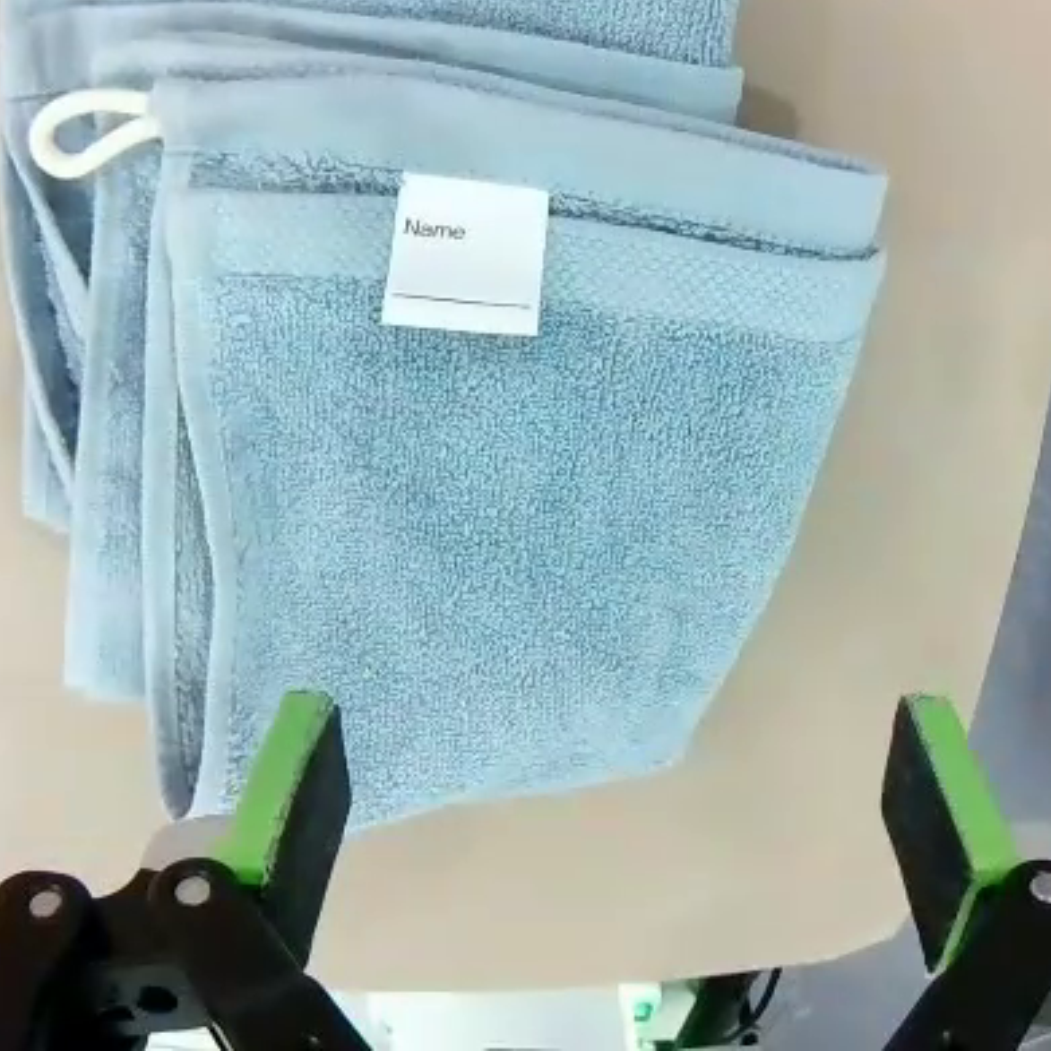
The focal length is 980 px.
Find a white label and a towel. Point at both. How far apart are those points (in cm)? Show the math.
White label: pixel (471, 237), depth ≈ 20.0 cm
Towel: pixel (501, 541), depth ≈ 22.9 cm
Gap across the image ≈ 6.7 cm
Depth gap = 22.9 - 20.0 = 2.9 cm
Distance = sqrt(gap across the image^2 + depth gap^2) = sqrt(6.7^2 + 2.9^2) = 7.3 cm
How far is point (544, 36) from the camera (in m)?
0.194
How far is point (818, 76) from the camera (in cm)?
22.8
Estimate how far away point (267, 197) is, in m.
0.191
